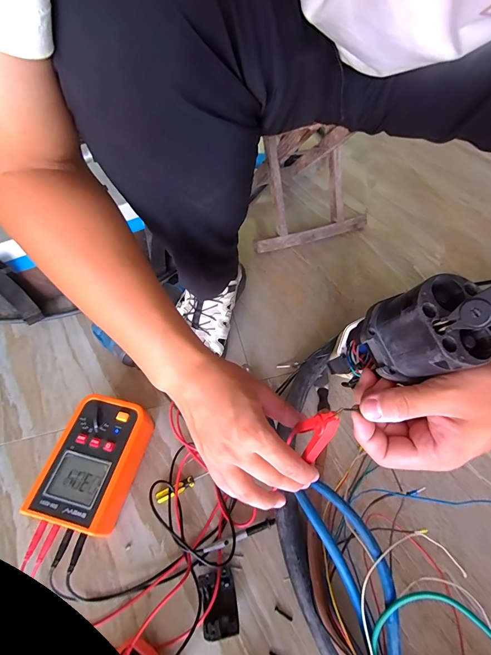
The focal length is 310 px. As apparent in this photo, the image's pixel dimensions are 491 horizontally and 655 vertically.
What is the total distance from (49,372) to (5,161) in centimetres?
43.1

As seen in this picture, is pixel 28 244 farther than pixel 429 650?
No

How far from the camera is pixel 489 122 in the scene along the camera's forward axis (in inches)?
10.75

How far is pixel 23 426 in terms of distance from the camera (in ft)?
1.618

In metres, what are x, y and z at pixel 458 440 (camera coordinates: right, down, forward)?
(0.141, 0.075, 0.208)

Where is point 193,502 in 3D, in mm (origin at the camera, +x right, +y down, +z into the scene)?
(-72, 243, 435)

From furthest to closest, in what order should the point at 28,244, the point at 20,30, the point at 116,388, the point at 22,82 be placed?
the point at 116,388 → the point at 28,244 → the point at 22,82 → the point at 20,30

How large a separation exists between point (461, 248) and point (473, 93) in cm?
57.1

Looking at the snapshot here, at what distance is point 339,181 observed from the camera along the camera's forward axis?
67.3cm

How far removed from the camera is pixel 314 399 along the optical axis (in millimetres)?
505

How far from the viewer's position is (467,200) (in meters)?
0.842

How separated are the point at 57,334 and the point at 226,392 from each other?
0.470 metres

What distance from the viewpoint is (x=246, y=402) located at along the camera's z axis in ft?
0.866

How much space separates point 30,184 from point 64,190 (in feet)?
0.068

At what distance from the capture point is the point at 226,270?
0.471 meters

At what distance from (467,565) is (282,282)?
0.512 metres

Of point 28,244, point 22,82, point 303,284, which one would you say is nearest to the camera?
point 22,82

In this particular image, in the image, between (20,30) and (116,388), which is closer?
(20,30)

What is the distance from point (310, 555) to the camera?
1.207 ft

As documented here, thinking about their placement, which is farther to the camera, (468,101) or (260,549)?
(260,549)

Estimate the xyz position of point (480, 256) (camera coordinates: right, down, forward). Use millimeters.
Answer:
(542, -164, 724)

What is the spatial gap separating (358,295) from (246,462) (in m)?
0.478

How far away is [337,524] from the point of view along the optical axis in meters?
0.419
